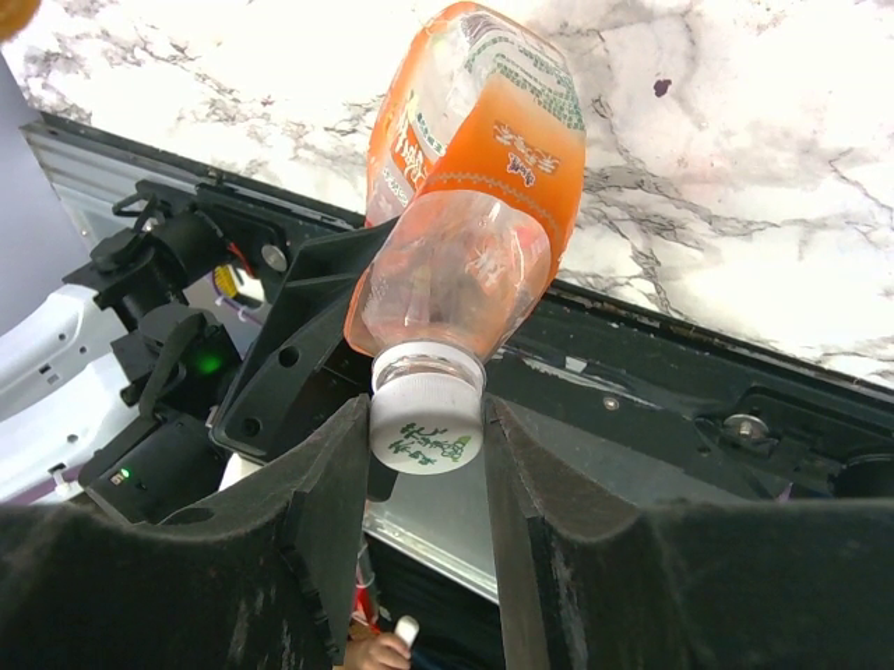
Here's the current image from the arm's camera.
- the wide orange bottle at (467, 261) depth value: 15.9 centimeters.
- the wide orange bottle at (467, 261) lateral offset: 1.1 centimeters right.
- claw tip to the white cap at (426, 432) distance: 1.2 centimeters.
